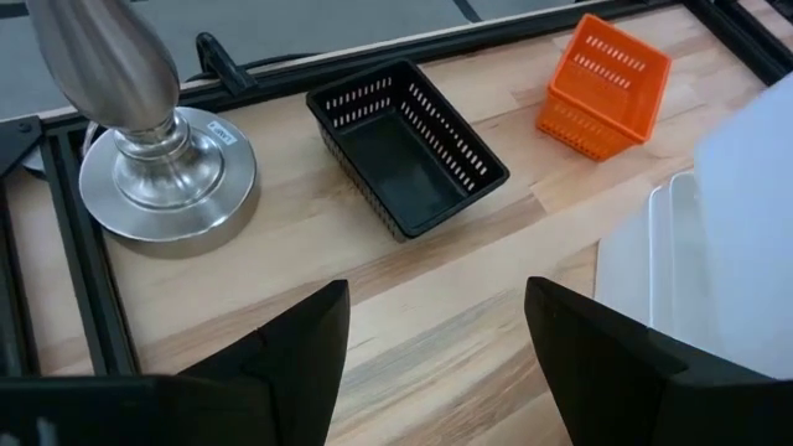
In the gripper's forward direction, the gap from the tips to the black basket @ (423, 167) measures 11.8 inches.
